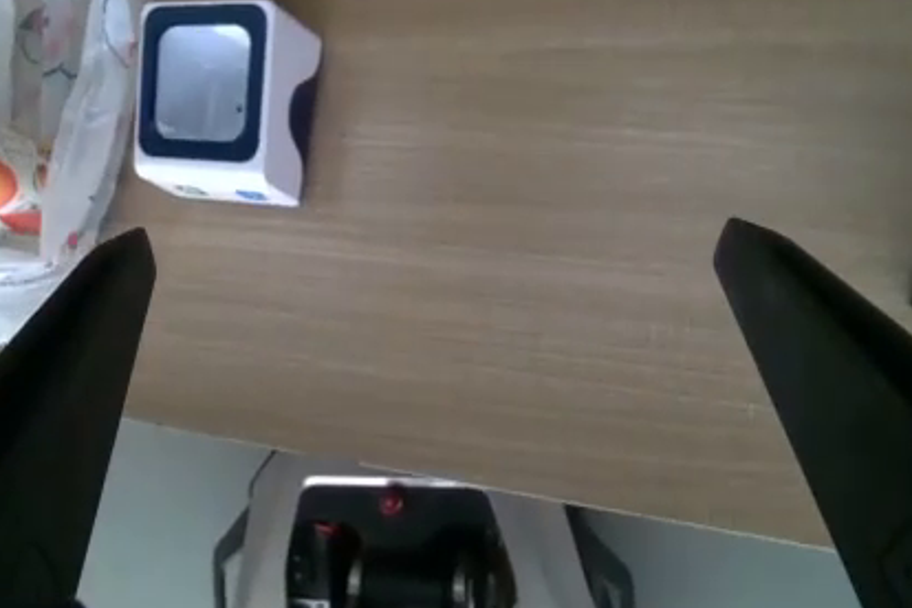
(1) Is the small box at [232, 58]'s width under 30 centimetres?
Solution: yes
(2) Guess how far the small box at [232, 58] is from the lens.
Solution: 0.415 metres
